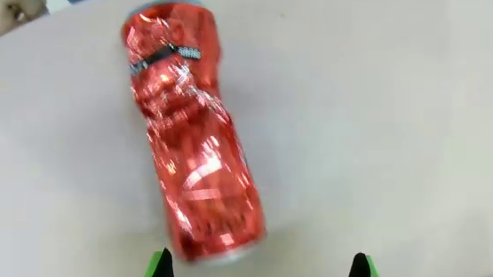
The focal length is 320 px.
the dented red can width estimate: 1.6 inches
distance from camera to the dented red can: 5.7 inches
